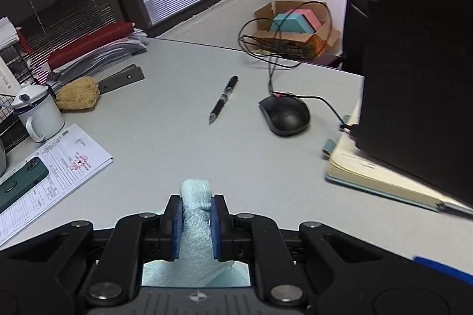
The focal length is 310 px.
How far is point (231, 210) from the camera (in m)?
0.34
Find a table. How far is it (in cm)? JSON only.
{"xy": [157, 129], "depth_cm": 52.8}
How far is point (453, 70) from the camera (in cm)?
17.9
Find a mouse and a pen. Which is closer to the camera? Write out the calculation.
Mouse: at (284, 113), depth ~ 42.2 cm
Pen: at (222, 99), depth ~ 53.0 cm
Depths: 42.2 < 53.0
Closer: mouse
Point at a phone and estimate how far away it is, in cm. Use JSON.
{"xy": [13, 189], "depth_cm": 49.1}
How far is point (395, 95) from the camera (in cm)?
23.9
